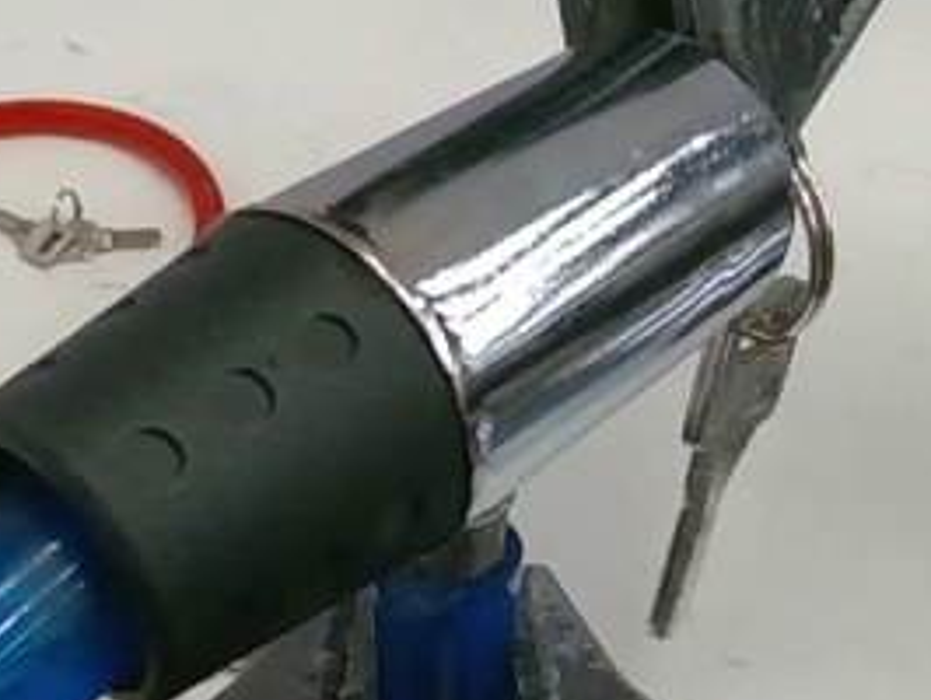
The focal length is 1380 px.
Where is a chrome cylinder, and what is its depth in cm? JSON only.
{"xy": [568, 225], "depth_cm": 9.0}
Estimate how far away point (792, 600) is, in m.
0.411
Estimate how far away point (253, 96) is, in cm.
56.8
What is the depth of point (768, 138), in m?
0.098
